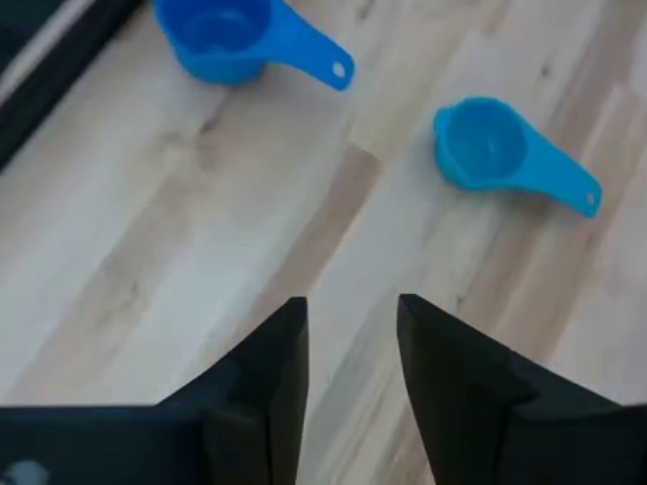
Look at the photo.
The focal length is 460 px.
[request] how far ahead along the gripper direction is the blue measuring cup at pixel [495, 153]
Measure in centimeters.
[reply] 24.4 centimeters ahead.
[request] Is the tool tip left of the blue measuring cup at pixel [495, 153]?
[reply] Yes
